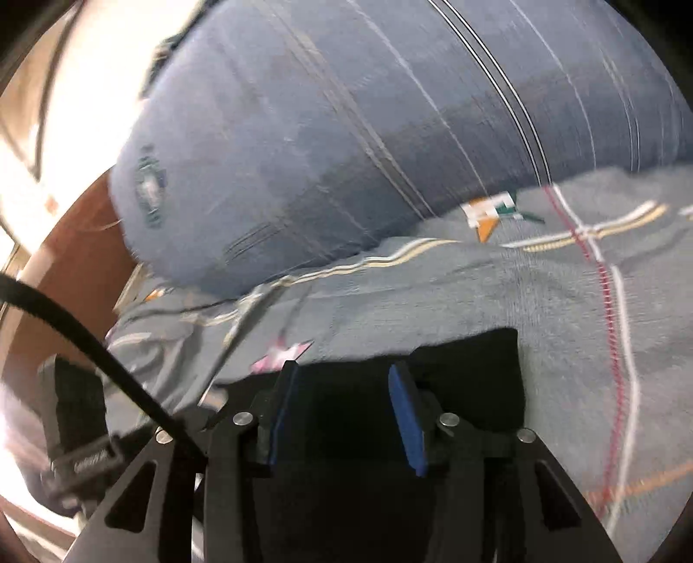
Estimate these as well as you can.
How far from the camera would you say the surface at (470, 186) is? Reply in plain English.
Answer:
The surface at (470, 186) appears at a camera distance of 9.6 in.
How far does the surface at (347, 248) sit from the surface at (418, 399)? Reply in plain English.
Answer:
A straight line from the surface at (418, 399) to the surface at (347, 248) would be 10.7 in long.
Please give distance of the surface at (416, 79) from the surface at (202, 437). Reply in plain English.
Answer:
The direct distance between the surface at (416, 79) and the surface at (202, 437) works out to 12.0 in.
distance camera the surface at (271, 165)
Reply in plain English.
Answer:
Relative to the camera, the surface at (271, 165) sits at a depth of 11.5 in.
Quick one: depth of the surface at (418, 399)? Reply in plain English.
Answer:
The camera sees the surface at (418, 399) at a depth of 3.7 in.
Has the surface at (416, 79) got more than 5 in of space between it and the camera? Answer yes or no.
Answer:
yes
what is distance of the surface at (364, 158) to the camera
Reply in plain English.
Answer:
The estimated depth of the surface at (364, 158) from the camera is 10.1 in.
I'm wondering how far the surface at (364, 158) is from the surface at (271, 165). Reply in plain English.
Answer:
A straight line from the surface at (271, 165) to the surface at (364, 158) would be 4.6 in long.
